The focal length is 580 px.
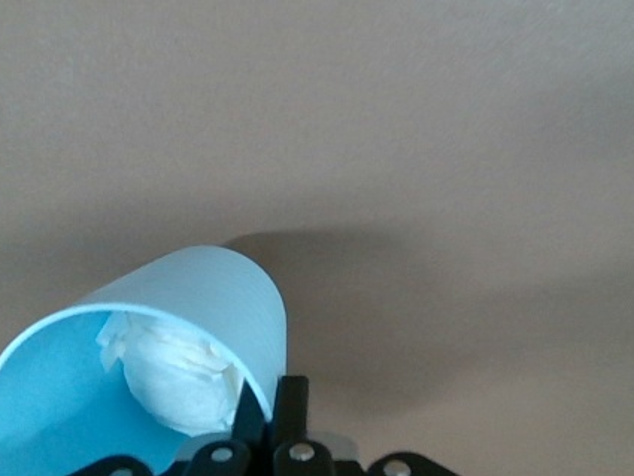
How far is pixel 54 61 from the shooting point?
22.0 cm

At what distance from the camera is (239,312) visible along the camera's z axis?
16.3 cm

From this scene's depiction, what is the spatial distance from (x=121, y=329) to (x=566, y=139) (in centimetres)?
17.1

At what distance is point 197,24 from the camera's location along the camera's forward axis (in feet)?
0.693

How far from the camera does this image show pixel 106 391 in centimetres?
19.2

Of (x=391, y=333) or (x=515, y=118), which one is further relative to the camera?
(x=391, y=333)

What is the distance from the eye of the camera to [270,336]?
0.175 metres

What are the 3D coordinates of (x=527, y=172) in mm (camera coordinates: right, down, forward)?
(78, -24, 212)

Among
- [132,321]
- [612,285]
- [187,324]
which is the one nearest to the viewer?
[187,324]

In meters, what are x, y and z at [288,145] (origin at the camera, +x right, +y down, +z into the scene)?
(-0.011, -0.035, 0.219)

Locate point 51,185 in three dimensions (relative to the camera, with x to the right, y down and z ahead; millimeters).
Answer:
(-108, -21, 232)

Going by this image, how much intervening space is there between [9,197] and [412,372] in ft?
0.585

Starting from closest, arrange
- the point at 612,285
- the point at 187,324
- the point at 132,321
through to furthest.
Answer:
the point at 187,324, the point at 132,321, the point at 612,285

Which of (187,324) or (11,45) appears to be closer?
(187,324)

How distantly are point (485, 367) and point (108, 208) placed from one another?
0.163 metres

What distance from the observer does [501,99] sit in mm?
207

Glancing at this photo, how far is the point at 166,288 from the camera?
0.509 ft

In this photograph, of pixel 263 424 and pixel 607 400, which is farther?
pixel 607 400

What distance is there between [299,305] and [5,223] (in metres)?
0.126

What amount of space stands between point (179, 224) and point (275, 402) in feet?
0.346

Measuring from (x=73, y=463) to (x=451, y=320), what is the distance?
0.458 feet

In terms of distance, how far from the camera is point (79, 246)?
9.33 inches

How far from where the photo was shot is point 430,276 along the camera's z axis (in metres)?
0.226
